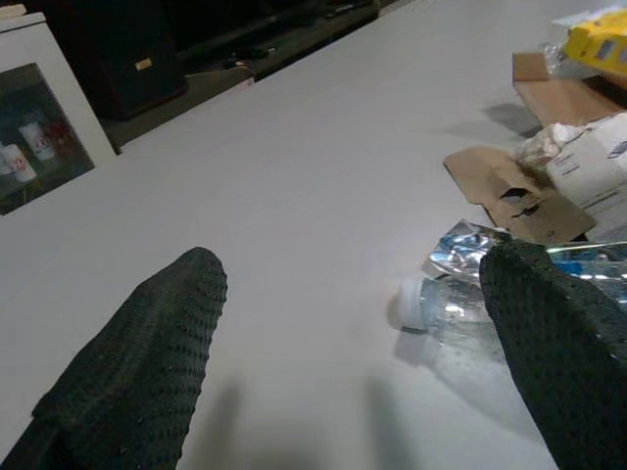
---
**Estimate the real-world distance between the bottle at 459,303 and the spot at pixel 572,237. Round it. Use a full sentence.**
Measured point to point, the bottle at 459,303 and the spot at pixel 572,237 are 9cm apart.

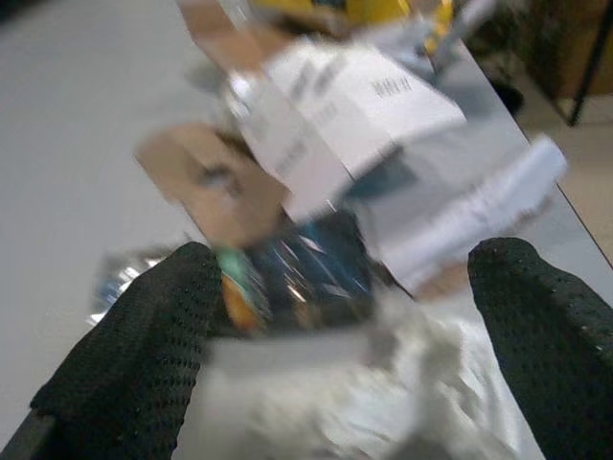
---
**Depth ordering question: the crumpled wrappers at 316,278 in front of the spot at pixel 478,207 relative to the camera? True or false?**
True

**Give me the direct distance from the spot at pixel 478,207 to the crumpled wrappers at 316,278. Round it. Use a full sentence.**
The vector from the spot at pixel 478,207 to the crumpled wrappers at 316,278 has a length of 9cm.

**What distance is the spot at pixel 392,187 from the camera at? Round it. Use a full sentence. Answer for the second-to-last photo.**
From the lens, the spot at pixel 392,187 is about 36cm away.

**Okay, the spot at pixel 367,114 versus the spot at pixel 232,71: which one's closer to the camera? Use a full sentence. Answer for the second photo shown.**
Between the spot at pixel 367,114 and the spot at pixel 232,71, the lens is nearest to the spot at pixel 367,114.

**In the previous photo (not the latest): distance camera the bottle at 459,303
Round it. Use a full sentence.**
The camera sees the bottle at 459,303 at a depth of 24cm.

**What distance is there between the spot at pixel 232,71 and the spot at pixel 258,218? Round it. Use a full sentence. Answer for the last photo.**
The segment joining the spot at pixel 232,71 and the spot at pixel 258,218 has a length of 15cm.

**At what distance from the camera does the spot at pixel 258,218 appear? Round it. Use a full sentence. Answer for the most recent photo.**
The distance from the camera to the spot at pixel 258,218 is 22cm.

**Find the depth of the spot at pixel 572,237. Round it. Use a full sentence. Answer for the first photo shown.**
Looking through the camera, the spot at pixel 572,237 is about 26cm away.

